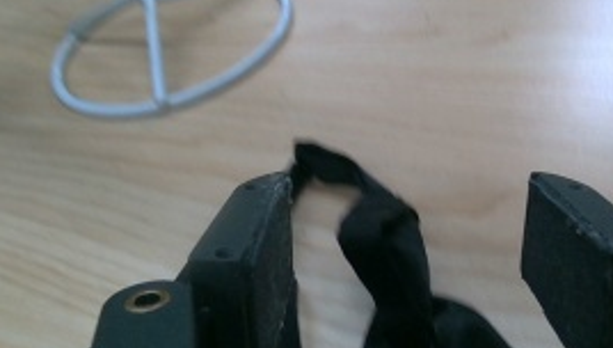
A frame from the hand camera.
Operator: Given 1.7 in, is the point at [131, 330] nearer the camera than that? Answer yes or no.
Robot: no
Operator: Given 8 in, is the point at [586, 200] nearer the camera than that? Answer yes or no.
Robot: yes
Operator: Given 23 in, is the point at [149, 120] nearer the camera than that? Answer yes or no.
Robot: yes
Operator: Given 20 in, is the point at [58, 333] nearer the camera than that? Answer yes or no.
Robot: yes
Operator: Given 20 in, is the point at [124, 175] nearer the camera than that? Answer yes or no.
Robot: yes
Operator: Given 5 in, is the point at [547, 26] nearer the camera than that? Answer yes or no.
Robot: no
